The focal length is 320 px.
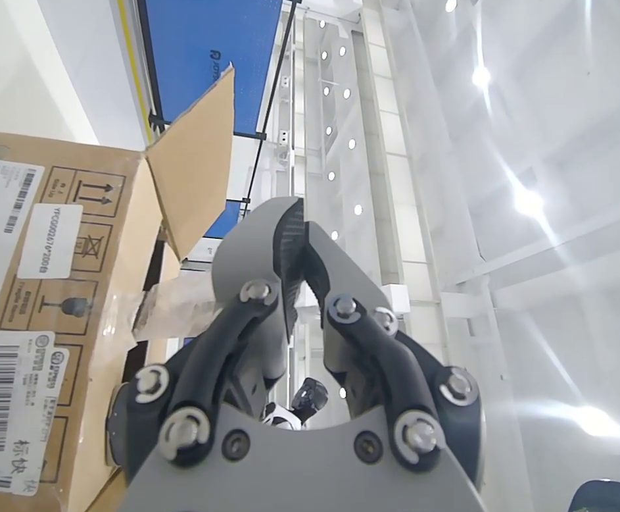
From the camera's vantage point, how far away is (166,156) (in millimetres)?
251

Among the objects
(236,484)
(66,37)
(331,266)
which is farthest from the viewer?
(66,37)

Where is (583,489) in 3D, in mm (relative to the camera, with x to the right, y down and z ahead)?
(434, 375, 495)

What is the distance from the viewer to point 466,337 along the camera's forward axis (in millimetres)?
4639

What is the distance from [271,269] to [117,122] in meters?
2.627

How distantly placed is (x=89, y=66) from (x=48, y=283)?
81.16 inches

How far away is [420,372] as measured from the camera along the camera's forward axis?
0.248 ft

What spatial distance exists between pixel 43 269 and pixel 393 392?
0.707 feet

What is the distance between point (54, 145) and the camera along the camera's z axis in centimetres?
20.5

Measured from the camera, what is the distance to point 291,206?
0.380ft

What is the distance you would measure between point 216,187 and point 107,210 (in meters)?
0.229

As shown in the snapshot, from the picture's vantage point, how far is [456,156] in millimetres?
4666

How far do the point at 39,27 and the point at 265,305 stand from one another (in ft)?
1.423

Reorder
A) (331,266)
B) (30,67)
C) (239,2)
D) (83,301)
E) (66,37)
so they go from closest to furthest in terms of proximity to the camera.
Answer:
(331,266)
(83,301)
(30,67)
(66,37)
(239,2)

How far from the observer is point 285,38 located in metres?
2.191

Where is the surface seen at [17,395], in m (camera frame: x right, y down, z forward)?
(-0.160, 0.077, 0.165)

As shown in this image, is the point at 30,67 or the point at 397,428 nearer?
the point at 397,428

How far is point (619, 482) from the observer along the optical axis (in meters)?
0.457

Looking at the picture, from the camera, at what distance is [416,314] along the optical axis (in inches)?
190.23

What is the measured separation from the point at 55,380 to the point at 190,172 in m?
0.211

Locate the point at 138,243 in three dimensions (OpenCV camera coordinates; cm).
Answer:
(-13.3, -0.9, 23.8)

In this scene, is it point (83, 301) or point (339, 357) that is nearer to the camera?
point (339, 357)
